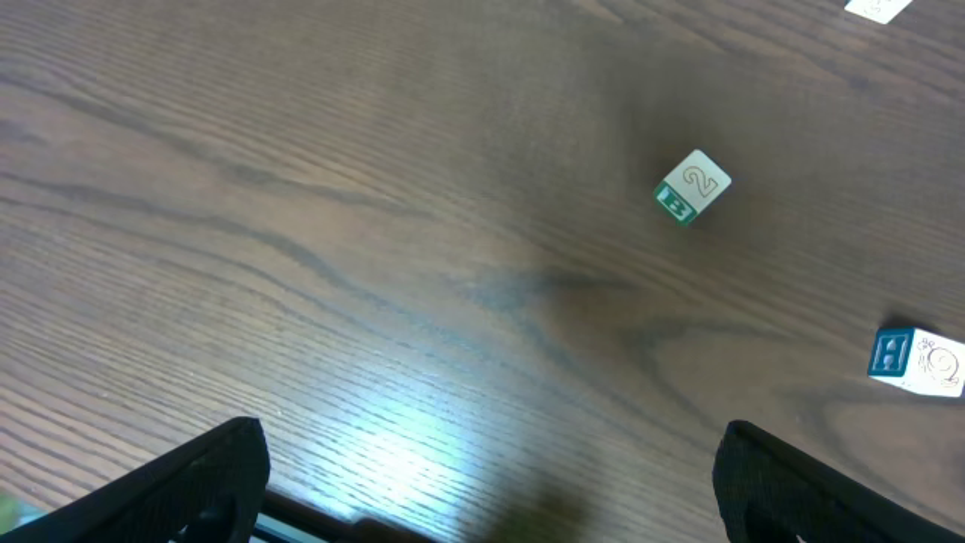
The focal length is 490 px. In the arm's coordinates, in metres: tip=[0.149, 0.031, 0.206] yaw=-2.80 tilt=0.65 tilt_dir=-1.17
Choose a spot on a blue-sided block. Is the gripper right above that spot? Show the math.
Blue-sided block: pixel (914, 362)
Where the gripper would land: (497, 391)
Offset right in the picture ≈ 0.232 m
Offset up in the picture ≈ 0.019 m
Picture right, in the arm's axes = (cos(yaw), sin(yaw)) = (cos(-2.80), sin(-2.80)) = (-0.942, -0.335)
Picture up, in the arm's axes = (-sin(yaw), cos(yaw)) = (0.335, -0.942)
Move = offset right * picture right + offset up * picture up = 0.232 * (-0.942, -0.335) + 0.019 * (0.335, -0.942) = (-0.212, -0.096) m
Target = tip + move = (0.149, 0.031) + (-0.212, -0.096) = (-0.063, -0.065) m
Length of the move = sqrt((-0.212)^2 + (-0.096)^2) = 0.233 m
Lined up (within 0.02 m)? 0.233 >= 0.02, so no
